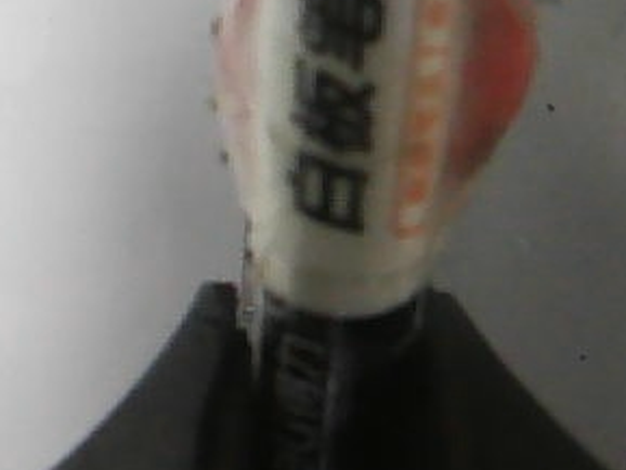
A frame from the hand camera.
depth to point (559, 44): 38.9 inches.
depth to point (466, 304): 40.6 inches.
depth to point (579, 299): 39.7 inches.
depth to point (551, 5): 38.8 inches.
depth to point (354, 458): 4.2 inches.
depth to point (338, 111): 3.3 inches.
